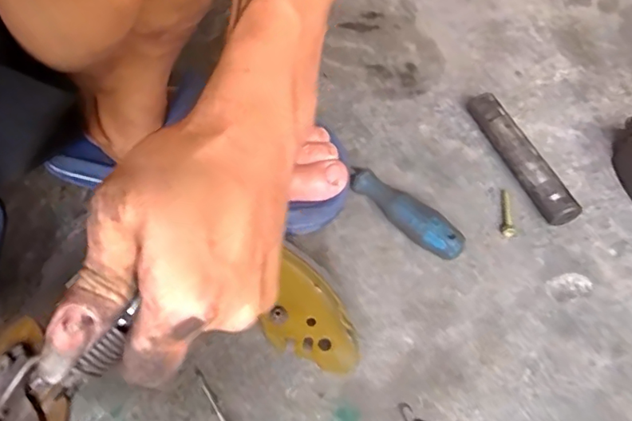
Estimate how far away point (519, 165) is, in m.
0.421
